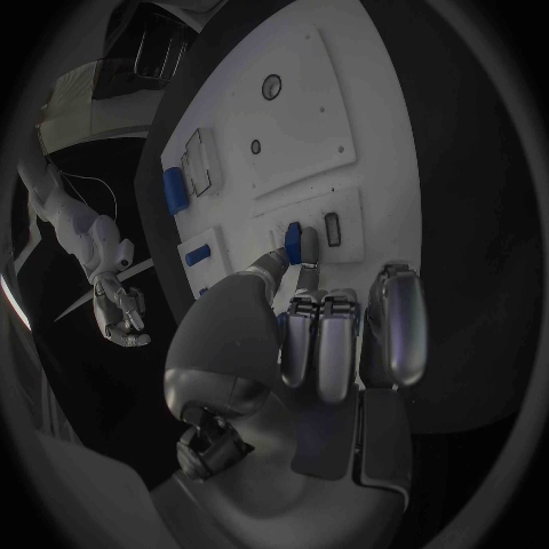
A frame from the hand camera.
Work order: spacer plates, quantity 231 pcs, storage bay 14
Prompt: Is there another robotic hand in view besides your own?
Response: Yes, on the left.

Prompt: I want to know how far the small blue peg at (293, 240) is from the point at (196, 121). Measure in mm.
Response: approx 209 millimetres

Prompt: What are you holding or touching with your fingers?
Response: a small blue block

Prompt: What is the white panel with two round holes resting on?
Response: The white panel with two round holes is resting on the white table.

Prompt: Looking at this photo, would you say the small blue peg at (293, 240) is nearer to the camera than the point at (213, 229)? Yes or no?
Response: yes

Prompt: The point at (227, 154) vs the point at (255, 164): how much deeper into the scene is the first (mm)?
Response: 23 millimetres, approximately.

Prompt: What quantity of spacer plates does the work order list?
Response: 231 pcs

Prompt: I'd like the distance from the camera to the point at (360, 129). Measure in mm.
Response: That's 92 millimetres.

